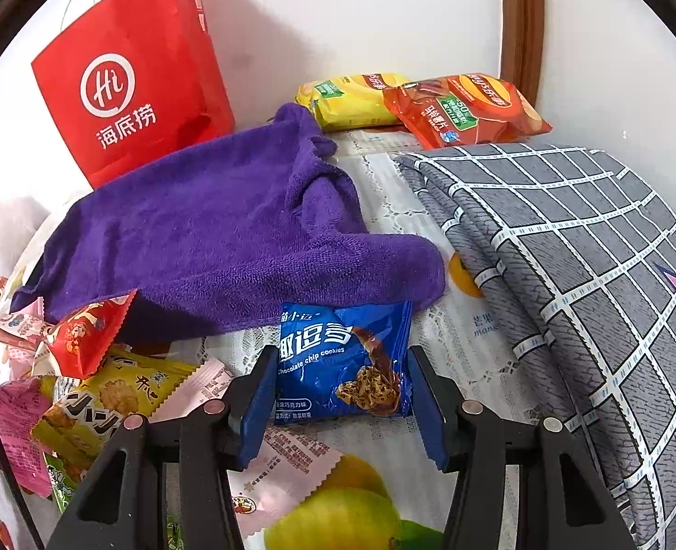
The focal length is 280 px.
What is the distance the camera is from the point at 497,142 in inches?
9.25

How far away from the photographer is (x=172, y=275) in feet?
0.56

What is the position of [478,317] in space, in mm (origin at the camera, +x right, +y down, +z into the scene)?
(70, 21, 129)

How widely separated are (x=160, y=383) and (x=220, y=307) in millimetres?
48

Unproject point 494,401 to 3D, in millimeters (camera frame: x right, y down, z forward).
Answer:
(68, 55, 102)

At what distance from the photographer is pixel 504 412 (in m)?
0.10

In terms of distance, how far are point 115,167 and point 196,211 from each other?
21.0cm

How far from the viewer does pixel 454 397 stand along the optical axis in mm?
77

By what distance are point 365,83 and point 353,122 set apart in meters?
0.07

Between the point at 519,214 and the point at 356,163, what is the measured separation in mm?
152

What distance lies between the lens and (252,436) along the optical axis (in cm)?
7.2

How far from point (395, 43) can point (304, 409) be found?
0.47m

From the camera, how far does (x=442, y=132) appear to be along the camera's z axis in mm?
219

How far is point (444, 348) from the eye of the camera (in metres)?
0.12

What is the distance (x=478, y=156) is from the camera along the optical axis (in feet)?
0.60

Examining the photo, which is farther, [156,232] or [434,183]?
[156,232]

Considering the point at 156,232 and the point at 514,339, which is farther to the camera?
the point at 156,232

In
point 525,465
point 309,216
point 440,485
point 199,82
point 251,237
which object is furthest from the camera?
point 199,82

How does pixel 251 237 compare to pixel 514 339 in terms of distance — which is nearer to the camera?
pixel 514 339

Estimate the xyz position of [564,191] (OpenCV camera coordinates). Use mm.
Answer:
(171, -65, 157)

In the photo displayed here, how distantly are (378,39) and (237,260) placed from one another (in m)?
0.39

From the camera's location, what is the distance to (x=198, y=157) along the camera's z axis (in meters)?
0.25

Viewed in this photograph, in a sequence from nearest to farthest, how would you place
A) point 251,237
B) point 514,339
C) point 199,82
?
point 514,339
point 251,237
point 199,82
